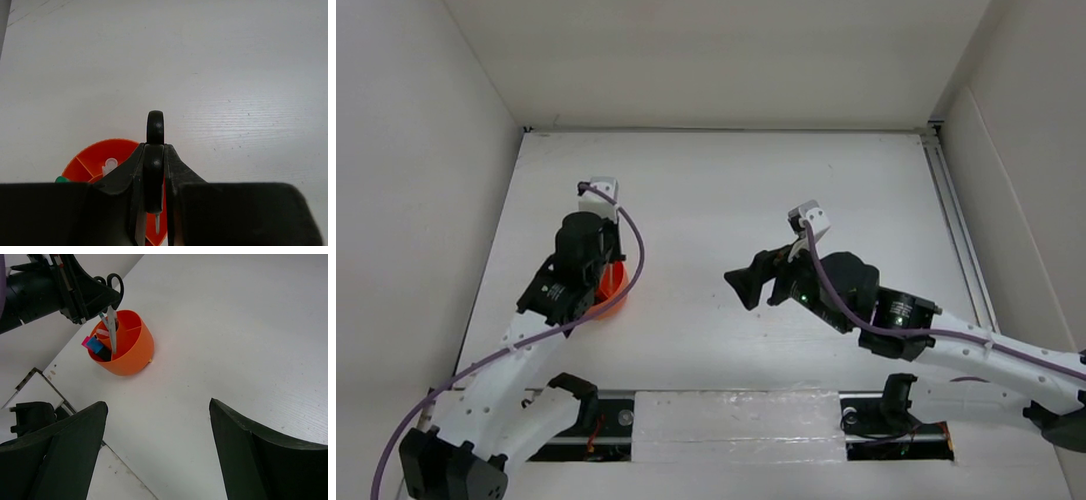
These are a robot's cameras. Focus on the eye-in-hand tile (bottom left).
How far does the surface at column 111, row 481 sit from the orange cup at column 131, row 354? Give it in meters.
0.271 meters
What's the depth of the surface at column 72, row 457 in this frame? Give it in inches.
3.7 inches
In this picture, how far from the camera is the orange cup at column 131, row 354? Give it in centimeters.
43.8 centimeters
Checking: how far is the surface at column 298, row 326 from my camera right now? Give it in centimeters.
41.8 centimeters
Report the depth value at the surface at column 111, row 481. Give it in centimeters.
41.8 centimeters
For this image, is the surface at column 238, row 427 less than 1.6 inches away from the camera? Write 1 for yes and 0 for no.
0
